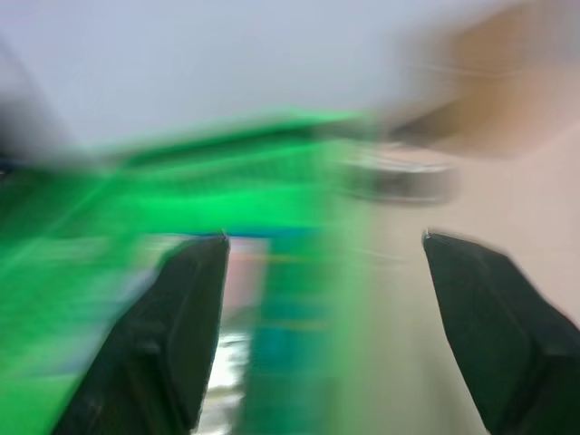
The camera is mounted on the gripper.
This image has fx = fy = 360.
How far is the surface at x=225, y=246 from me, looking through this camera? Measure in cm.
9 centimetres
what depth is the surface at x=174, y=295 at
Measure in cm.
7 centimetres
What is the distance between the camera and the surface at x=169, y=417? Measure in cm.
6 centimetres
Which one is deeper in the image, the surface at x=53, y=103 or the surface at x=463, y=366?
The surface at x=53, y=103
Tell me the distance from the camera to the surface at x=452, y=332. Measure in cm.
8 centimetres
